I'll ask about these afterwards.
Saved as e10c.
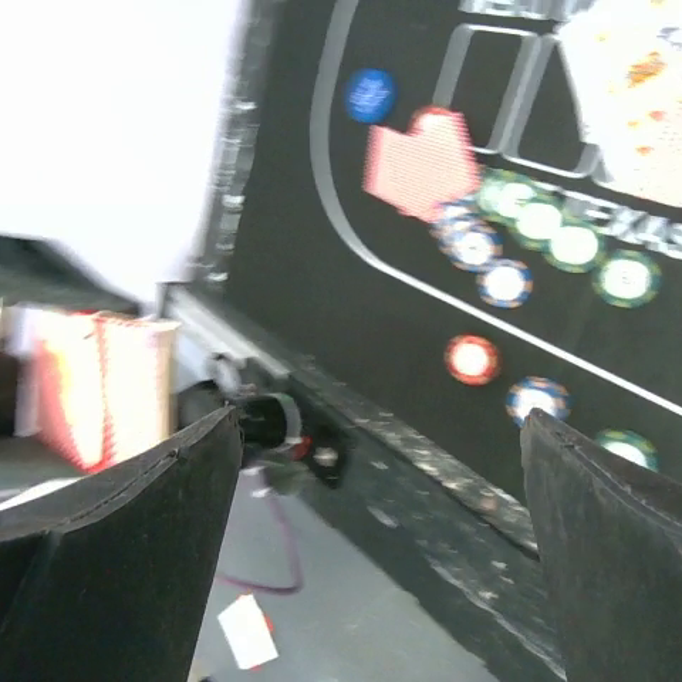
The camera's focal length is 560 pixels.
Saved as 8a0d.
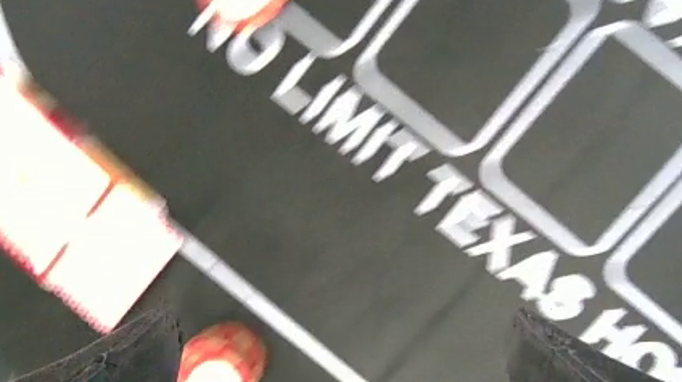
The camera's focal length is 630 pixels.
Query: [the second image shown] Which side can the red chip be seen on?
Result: left
